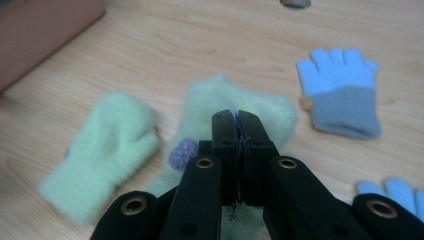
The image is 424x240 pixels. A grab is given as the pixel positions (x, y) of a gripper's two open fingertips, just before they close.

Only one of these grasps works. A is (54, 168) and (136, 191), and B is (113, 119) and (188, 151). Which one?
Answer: A

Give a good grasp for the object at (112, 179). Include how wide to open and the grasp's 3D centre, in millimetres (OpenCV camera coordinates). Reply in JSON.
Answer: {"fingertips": [[66, 148], [142, 186]], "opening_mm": 88, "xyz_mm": [-99, 42, 194]}

